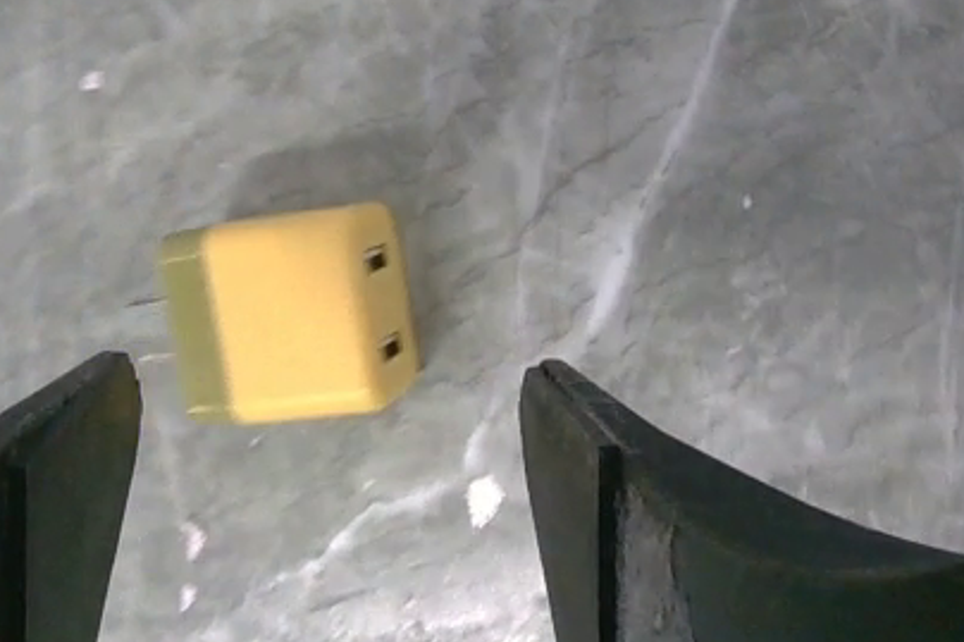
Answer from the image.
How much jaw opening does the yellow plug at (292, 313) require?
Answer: 49 millimeters.
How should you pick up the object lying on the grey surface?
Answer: Close your jaws gently on its opposite sides and lift it steadily, without squeezing hard.
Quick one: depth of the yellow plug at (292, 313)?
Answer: 181 millimeters.
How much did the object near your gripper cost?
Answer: I can't tell its price from a photo.
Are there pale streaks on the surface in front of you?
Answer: Yes, pale streaks run across the grey surface.
